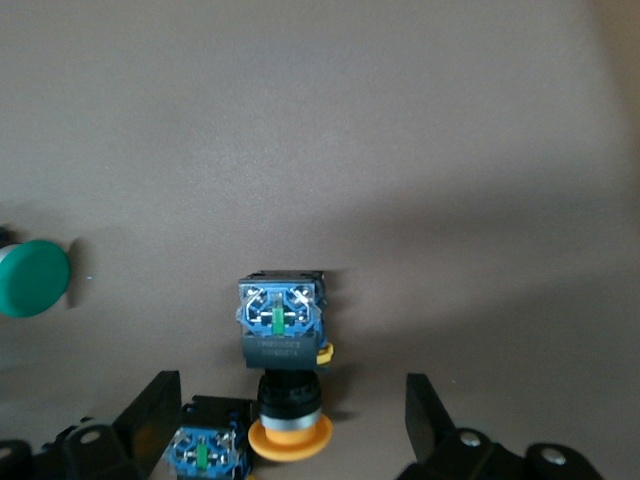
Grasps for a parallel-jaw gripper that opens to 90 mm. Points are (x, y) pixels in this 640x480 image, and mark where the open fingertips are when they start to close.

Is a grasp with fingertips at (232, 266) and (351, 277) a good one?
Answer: Yes

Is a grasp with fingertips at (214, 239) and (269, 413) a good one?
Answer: No

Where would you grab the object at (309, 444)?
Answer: [[238, 342], [360, 351]]

